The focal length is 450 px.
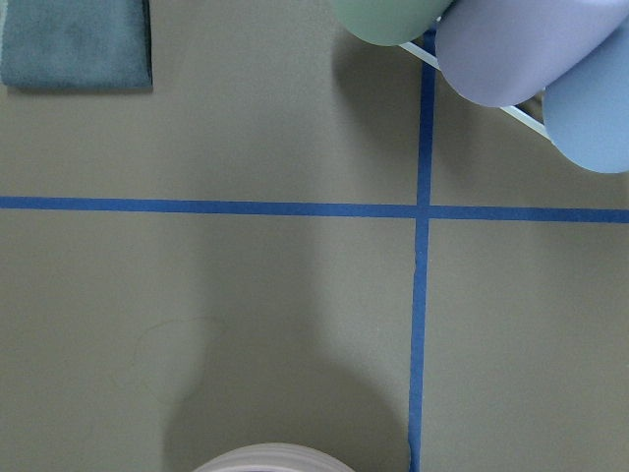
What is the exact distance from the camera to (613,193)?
0.334 m

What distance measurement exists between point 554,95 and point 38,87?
1.247 feet

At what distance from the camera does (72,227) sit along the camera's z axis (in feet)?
1.232

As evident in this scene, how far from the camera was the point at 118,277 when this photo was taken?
0.374m

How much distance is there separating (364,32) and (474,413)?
288mm

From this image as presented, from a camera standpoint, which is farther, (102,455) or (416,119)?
(102,455)

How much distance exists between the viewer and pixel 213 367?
0.370 meters

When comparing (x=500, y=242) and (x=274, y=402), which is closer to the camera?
(x=500, y=242)

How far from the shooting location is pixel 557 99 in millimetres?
263

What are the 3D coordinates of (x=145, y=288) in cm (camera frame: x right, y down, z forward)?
(-13.9, 4.4, 37.2)

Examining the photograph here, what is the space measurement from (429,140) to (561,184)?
0.336 feet

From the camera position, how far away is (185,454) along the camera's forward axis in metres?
0.376

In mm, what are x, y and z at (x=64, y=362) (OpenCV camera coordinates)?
(-212, 108, 382)

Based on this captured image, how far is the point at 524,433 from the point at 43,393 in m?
0.394

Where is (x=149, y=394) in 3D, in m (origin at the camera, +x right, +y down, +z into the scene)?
(-0.137, 0.133, 0.376)

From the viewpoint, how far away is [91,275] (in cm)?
37.6

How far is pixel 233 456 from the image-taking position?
0.989 ft

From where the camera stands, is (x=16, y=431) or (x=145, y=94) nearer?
(x=145, y=94)

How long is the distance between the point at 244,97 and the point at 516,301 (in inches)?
10.32

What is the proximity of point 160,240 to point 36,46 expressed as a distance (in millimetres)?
182

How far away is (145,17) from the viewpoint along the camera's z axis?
355mm
